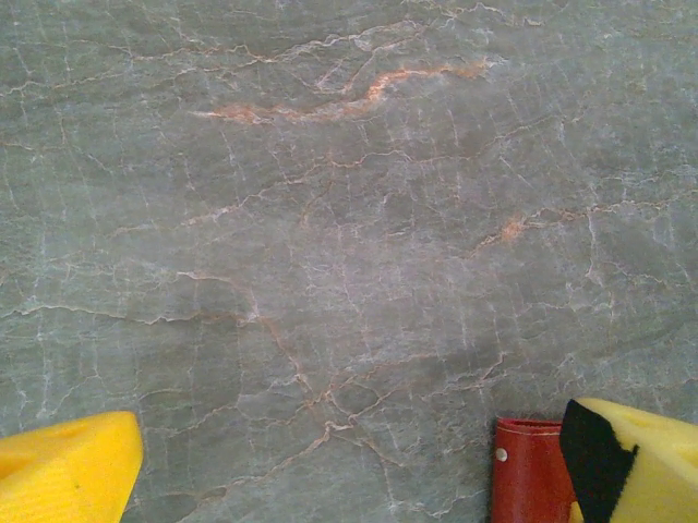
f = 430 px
> i need the depth for the spot at pixel (443, 88)
about 25.2 centimeters
> I need to know: is the spot at pixel (351, 129) nearer the camera than the spot at pixel (34, 214) is? Reply YES or NO.
NO
> Determine the additional camera distance of the spot at pixel (296, 102) over the spot at pixel (63, 289).
about 4.0 centimeters
> What's the camera's distance to the spot at pixel (426, 357)?
about 23.1 centimeters
> How far is the spot at pixel (445, 288) from where the picture was taken?
about 23.8 centimeters
> If you measured straight from the spot at pixel (443, 88) to the spot at pixel (63, 289) with a ruler, what would you get?
about 22.4 centimeters
